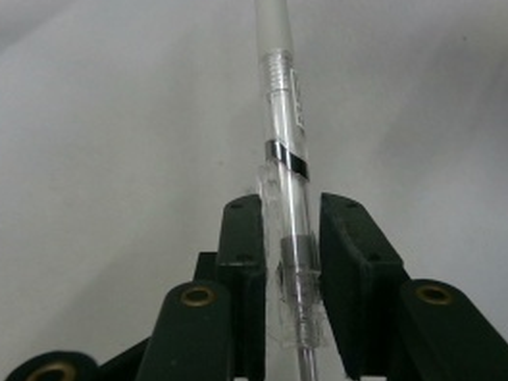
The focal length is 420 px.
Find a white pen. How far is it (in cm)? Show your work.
Location: (285, 174)
Edges: (262, 184), (308, 179)
Apparent size = sqrt((308 - 262)^2 + (184 - 179)^2) = 46 px
Physical size: about 1.0 cm
Distance from the camera = focal length * physical size / apparent size = 420 * 1.0 / 46 = 9.1 cm
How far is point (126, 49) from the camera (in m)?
0.193
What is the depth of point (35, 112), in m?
0.170
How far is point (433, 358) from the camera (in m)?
0.056
